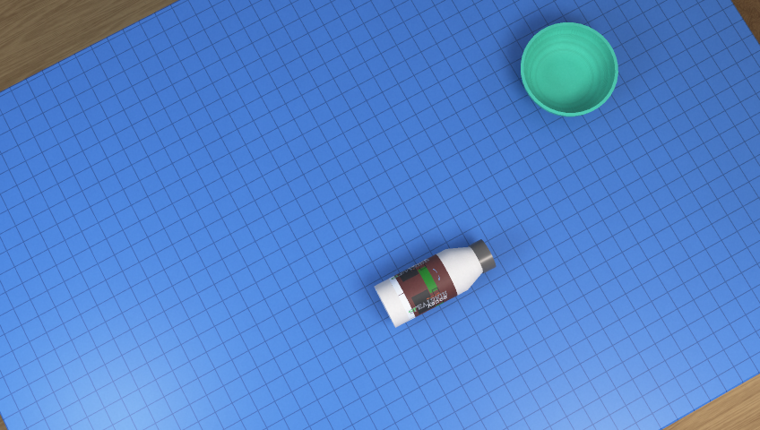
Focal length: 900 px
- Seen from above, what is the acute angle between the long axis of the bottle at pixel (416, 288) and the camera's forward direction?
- approximately 65 deg
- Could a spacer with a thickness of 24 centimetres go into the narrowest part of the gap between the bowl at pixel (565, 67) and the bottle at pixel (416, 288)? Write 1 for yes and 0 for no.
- 0
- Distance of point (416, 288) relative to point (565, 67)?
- approximately 27 centimetres
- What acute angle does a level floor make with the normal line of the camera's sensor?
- approximately 81 deg
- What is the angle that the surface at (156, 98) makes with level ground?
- approximately 0 deg
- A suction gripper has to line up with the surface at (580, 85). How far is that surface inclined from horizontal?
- approximately 0 deg
